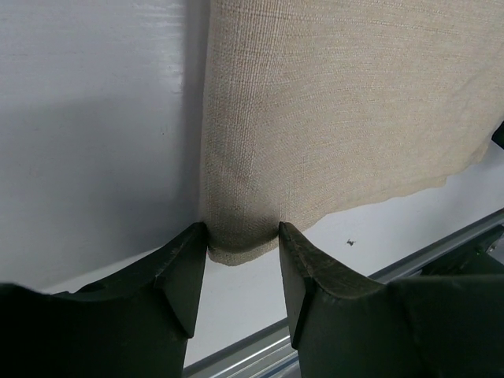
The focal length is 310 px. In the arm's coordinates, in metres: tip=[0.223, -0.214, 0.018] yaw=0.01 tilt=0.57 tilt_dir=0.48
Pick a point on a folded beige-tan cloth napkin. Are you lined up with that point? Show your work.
Folded beige-tan cloth napkin: pixel (331, 110)
Going straight down, the gripper lands at: (239, 223)
Gap right in the picture ≈ 0.053 m
Gap up in the picture ≈ 0.044 m
Picture right, in the arm's axes = (cos(yaw), sin(yaw)) = (cos(0.01), sin(0.01)) = (1.000, 0.010)
Picture up, in the arm's axes = (-sin(yaw), cos(yaw)) = (-0.010, 1.000)
Move = gap right · picture right + gap up · picture up = 0.053 · (1.000, 0.010) + 0.044 · (-0.010, 1.000) = (0.053, 0.045) m
Goal = tip + move = (0.223, -0.214) + (0.053, 0.045) = (0.276, -0.169) m
Distance to move = √(0.053² + 0.045²) = 0.070 m
Lined up (within 0.02 m)? 0.070 ≥ 0.02, so no
